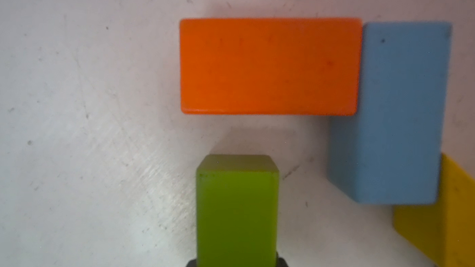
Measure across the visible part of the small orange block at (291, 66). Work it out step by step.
Actual size ≈ 6.1 cm
Endpoints: (181, 66), (359, 66)
Apparent size = 359 − 181 = 178 px
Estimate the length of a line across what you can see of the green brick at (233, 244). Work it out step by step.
Actual size ≈ 2.8 cm
Endpoints: (197, 244), (275, 245)
Apparent size = √((275 − 197)² + (245 − 244)²) = 78 px
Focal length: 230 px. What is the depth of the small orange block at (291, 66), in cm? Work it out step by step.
Distance from the camera = focal length × actual size / apparent size = 230 × 6.1 / 178 = 7.9 cm
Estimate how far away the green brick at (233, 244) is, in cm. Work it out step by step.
Distance from the camera = focal length × actual size / apparent size = 230 × 2.8 / 78 = 8.3 cm
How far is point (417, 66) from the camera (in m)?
0.077
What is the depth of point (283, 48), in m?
0.078
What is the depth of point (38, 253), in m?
0.120
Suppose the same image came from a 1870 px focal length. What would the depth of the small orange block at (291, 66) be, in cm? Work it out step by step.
Distance from the camera = focal length × actual size / apparent size = 1870 × 6.1 / 178 = 64.1 cm
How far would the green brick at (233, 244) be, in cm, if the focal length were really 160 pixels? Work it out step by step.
Distance from the camera = focal length × actual size / apparent size = 160 × 2.8 / 78 = 5.7 cm
